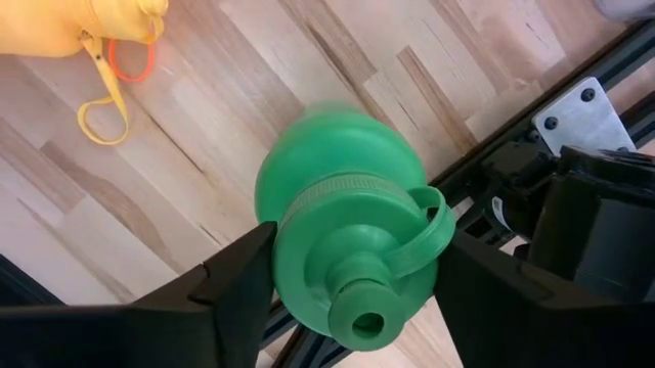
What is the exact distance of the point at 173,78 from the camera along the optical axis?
24.4 centimetres

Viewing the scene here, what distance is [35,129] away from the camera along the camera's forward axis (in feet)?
0.825

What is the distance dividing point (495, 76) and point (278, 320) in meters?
0.266

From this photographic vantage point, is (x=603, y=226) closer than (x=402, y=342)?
Yes

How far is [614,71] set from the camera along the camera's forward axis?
0.231m

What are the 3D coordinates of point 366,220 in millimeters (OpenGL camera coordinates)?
(11, -10, -90)

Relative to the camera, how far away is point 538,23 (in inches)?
9.45

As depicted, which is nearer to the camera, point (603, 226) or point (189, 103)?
point (603, 226)

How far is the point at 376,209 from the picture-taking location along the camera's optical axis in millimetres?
89

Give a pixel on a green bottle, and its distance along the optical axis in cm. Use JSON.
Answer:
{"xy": [343, 235], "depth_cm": 9.0}

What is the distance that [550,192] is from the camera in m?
0.150

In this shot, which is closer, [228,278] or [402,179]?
[228,278]

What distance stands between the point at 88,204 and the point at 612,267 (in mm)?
335

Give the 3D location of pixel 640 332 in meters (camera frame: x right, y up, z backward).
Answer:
(0.039, -0.018, -0.041)

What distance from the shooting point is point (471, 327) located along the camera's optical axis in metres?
0.078

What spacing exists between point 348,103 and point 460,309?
0.638 feet

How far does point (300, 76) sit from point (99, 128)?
0.158m

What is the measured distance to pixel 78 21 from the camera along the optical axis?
0.188 m
